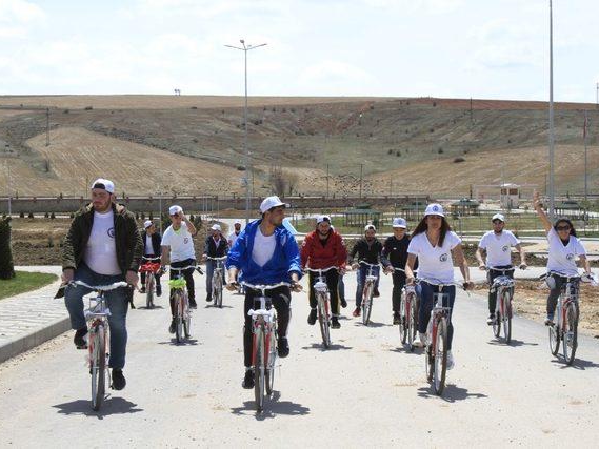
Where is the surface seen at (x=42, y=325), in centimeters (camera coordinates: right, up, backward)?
(-372, -146, -1659)

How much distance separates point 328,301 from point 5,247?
13.9m

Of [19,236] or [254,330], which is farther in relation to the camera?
[19,236]

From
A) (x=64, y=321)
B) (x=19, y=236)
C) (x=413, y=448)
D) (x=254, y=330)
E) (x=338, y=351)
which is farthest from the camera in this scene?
(x=19, y=236)

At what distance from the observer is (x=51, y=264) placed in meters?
41.3

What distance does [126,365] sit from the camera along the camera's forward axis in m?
13.1

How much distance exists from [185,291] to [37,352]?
7.63 feet

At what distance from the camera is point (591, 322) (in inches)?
786

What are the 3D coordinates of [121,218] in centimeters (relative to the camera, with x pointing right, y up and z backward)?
(-161, 6, -1036)

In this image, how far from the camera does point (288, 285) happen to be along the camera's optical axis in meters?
10.6

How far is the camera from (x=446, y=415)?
9580mm

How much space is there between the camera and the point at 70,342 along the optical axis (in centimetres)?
1615

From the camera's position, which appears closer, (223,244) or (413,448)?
(413,448)

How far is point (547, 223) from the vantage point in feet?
46.8

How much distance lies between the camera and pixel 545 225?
1422cm

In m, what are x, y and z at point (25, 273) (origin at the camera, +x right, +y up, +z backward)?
(-7.40, -1.34, -30.97)

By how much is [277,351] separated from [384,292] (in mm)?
16733

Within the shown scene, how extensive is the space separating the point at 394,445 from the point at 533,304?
16136 mm

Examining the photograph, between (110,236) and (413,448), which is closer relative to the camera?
(413,448)

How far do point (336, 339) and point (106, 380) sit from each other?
5.86 metres

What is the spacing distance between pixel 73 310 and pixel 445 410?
346 cm

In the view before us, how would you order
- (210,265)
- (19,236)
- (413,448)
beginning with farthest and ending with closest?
(19,236)
(210,265)
(413,448)

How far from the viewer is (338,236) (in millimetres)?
16751
